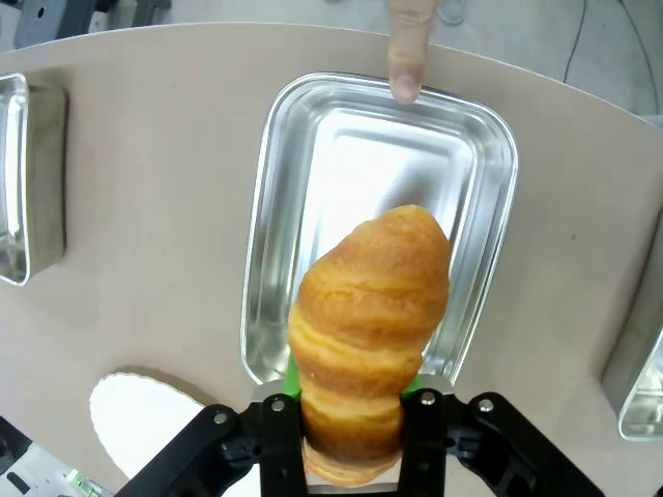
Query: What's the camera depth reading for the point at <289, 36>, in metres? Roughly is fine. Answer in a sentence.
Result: The camera is separated from the point at <289, 36> by 0.21 m.
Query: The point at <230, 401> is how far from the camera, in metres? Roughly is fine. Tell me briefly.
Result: The scene depth at the point at <230, 401> is 0.30 m.
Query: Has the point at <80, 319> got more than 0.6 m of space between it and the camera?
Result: no
